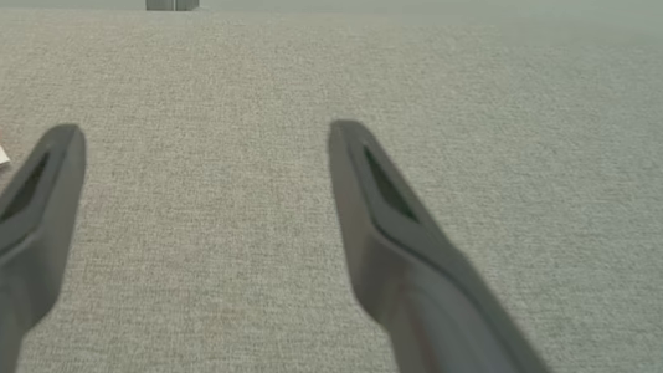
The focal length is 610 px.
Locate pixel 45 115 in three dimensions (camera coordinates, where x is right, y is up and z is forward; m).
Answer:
(-0.156, 0.037, 0.313)

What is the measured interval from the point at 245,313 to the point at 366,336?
4.6cm

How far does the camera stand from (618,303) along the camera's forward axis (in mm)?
285

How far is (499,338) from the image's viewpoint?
7.8 centimetres

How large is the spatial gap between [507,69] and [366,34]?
0.310ft

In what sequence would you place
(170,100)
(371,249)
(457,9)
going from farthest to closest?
(457,9)
(170,100)
(371,249)

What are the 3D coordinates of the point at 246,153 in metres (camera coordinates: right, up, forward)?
(-0.043, 0.016, 0.314)

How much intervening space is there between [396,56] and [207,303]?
245 mm

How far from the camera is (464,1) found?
30.79 inches

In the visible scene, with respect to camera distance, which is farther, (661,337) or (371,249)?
(661,337)

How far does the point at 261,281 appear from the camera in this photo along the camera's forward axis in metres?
0.257

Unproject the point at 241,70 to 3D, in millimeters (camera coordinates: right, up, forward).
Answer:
(-55, 72, 380)

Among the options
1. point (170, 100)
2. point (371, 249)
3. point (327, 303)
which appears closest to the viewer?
point (371, 249)

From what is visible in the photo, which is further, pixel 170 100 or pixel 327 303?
pixel 170 100

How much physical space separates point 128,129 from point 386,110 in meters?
0.149

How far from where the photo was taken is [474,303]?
82 mm

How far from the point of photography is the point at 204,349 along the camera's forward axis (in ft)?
0.756

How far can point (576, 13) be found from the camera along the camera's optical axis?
0.809 m

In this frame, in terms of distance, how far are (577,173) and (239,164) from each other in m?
0.172

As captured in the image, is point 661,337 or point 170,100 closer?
point 661,337

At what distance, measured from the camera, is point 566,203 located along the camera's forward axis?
32.9 cm

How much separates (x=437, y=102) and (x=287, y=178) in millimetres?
122

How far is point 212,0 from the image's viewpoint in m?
0.740
